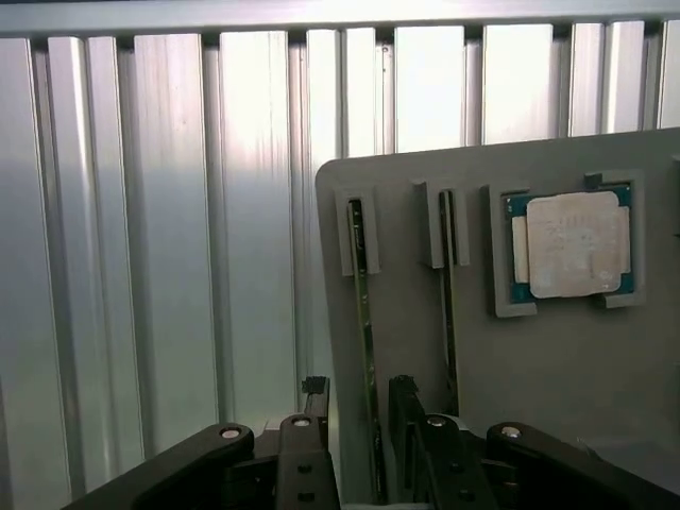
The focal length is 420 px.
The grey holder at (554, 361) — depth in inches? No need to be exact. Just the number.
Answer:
8
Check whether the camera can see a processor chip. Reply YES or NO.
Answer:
YES
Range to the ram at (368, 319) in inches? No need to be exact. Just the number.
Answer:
7
